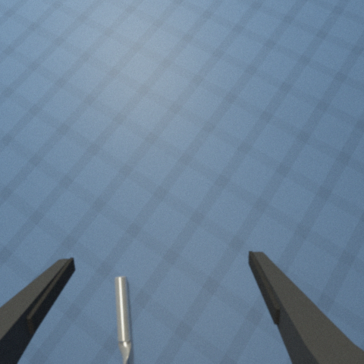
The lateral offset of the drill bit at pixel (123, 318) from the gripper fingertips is 1.2 in left.
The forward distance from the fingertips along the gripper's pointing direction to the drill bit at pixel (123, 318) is 2.2 in.
